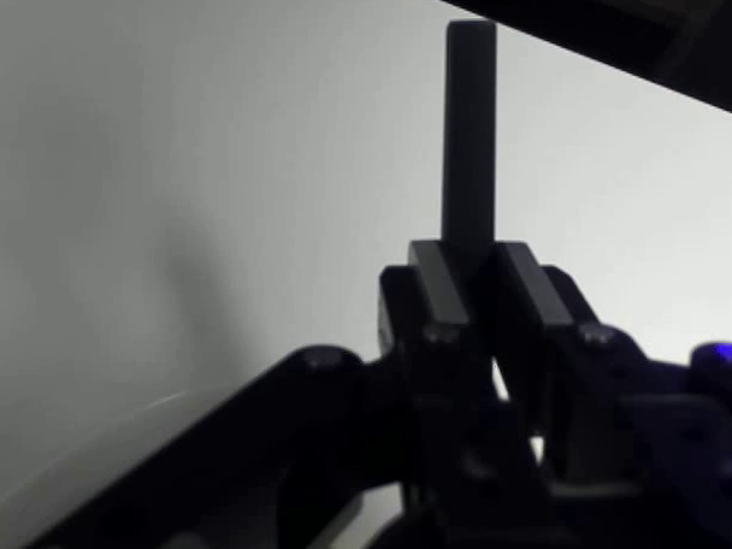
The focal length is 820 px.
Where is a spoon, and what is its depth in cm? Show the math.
Position in the image: (470, 137)
Endpoints: (466, 281), (472, 20)
Apparent span = sqrt((472 - 466)^2 + (281 - 20)^2) = 261 px
True span: about 5.3 cm
Depth = focal length * true span / apparent span = 820 * 5.3 / 261 = 16.7 cm
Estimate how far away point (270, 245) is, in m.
0.295
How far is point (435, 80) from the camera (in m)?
0.324
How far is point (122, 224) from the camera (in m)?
0.298
